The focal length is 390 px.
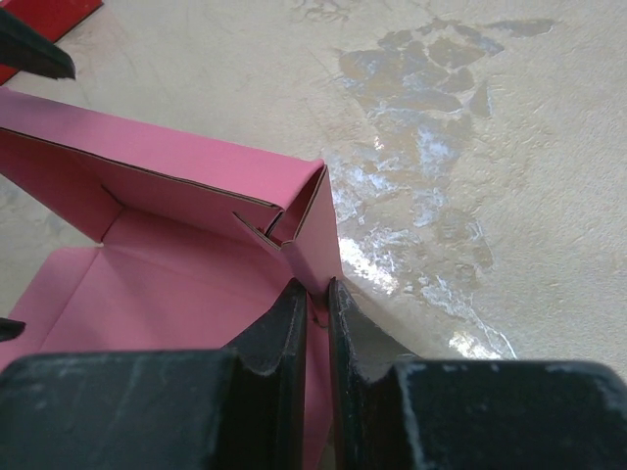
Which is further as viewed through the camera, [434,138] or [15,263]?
[15,263]

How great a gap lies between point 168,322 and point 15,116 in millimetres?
99

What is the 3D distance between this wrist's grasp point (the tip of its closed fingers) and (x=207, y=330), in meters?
0.06

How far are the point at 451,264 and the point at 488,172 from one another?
49 mm

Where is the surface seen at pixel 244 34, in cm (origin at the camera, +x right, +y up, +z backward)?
(-5.5, 14.6, -27.1)

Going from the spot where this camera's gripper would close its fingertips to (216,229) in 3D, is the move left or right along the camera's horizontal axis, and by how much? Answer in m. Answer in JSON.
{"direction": "left", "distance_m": 0.048}

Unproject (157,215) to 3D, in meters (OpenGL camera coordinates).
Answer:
(-0.084, 0.013, -0.197)

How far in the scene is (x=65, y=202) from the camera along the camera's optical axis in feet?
0.56

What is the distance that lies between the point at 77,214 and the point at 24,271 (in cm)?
9.9

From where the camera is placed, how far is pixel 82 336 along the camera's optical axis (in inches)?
6.99

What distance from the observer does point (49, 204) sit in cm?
16.4

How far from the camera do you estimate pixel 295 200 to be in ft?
0.33

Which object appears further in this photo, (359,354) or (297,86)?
(297,86)

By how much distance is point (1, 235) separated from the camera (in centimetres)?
25.9

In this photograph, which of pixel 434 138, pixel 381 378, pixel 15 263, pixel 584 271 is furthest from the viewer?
pixel 15 263

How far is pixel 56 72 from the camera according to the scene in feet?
0.41

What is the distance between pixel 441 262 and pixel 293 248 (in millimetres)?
90

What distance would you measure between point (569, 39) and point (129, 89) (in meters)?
0.28

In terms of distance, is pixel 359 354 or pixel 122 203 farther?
pixel 122 203

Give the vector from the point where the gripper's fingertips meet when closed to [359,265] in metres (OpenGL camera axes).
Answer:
(0.019, 0.007, -0.028)

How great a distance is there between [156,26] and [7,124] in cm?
23.6

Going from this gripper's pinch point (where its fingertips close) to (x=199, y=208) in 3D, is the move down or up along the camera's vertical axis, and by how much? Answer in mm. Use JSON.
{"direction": "up", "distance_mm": 31}

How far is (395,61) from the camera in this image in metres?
0.22

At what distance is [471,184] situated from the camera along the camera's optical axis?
0.18 meters

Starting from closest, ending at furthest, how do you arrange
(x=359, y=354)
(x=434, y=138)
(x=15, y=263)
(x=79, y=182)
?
(x=359, y=354) < (x=79, y=182) < (x=434, y=138) < (x=15, y=263)

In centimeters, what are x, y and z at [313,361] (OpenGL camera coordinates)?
(-0.3, -5.0, -16.1)

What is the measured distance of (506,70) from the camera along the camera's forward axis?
0.20 metres
